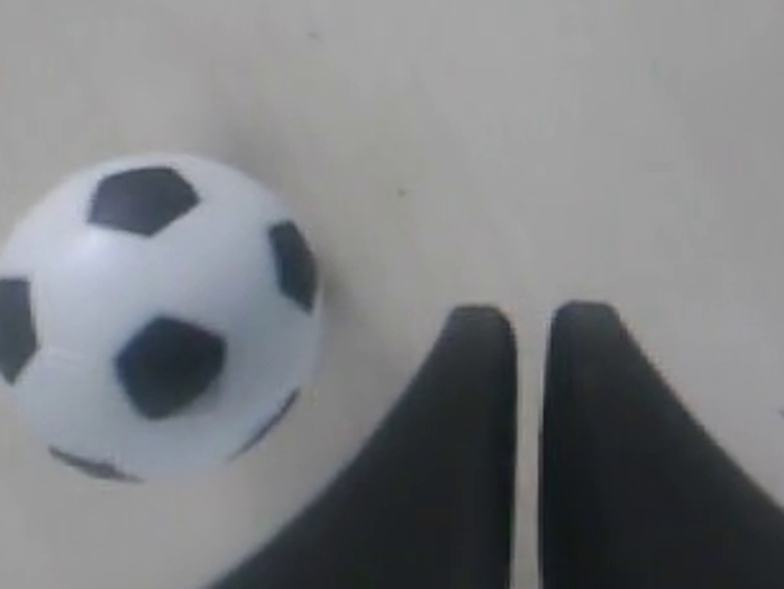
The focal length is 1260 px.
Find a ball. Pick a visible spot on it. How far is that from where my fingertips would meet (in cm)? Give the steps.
Where the fingertips would meet: pixel (550, 458), depth ≈ 12.0 cm
Ball: pixel (157, 318), depth ≈ 12.0 cm
Ahead = object depth - fingertip depth = 12.0 - 12.0 = 0.0 cm
Right of the fingertips ≈ -3.7 cm
Down from the fingertips ≈ -1.3 cm
Straight-line distance = √(ahead² + right² + down²) = √(0.0² + (-3.7)² + (-1.3)²) = 3.9 cm
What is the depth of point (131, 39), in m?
0.15
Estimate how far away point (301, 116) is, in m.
0.15
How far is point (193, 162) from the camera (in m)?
0.13
